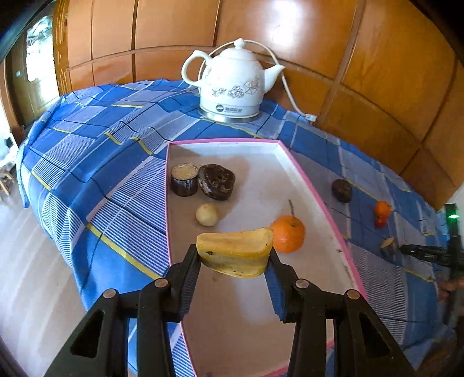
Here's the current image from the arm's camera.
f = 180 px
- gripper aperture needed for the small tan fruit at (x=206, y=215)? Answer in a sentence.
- Width-wise, the small tan fruit at (x=206, y=215) comes in at 2.5 centimeters.
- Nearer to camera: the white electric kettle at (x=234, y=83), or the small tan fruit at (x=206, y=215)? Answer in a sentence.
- Comparing the white electric kettle at (x=234, y=83) and the small tan fruit at (x=206, y=215), the smaller distance from the camera belongs to the small tan fruit.
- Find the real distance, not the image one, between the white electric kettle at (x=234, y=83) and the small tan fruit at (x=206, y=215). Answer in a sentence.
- The straight-line distance between the white electric kettle at (x=234, y=83) and the small tan fruit at (x=206, y=215) is 28.1 centimeters.
